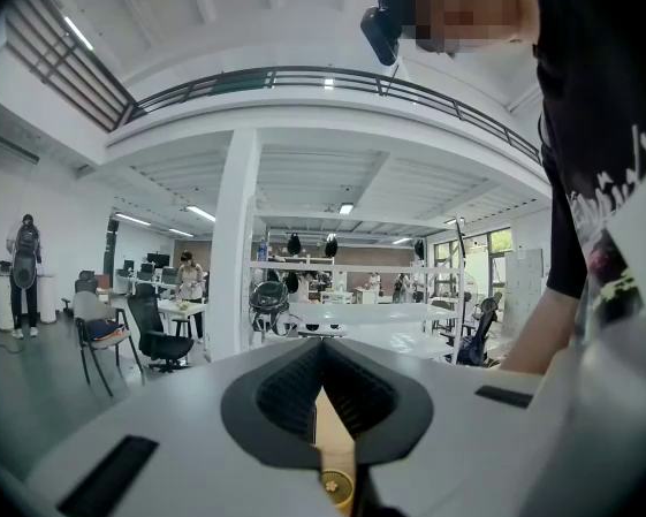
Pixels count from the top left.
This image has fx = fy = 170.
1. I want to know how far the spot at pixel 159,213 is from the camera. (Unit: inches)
154.3in.
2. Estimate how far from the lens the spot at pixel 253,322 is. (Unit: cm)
123.5cm.
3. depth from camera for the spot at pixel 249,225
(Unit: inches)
52.8in.
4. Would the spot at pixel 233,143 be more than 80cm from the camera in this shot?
Yes.
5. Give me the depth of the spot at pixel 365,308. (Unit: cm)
173.0cm.
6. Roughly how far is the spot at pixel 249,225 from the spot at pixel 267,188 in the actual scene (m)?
1.960m.
